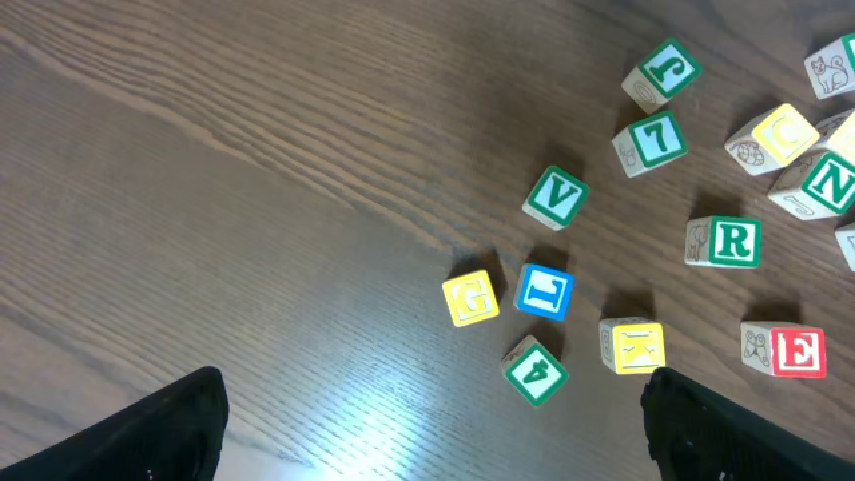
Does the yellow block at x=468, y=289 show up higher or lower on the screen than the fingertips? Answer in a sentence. The yellow block at x=468, y=289 is higher in the shot.
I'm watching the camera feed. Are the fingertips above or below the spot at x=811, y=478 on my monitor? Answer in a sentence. The fingertips appear above the spot at x=811, y=478 in the picture.
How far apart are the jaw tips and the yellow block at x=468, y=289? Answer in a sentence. Measured from the fingertips, the yellow block at x=468, y=289 is 182 mm away.
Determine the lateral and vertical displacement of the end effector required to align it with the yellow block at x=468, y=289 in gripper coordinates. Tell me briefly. You'd move 24 mm to the right and 77 mm down.
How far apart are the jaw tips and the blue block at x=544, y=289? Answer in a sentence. Measured from the fingertips, the blue block at x=544, y=289 is 190 mm away.
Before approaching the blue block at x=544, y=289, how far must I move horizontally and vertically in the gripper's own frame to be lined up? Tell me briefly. Shift 72 mm to the right and 74 mm down.
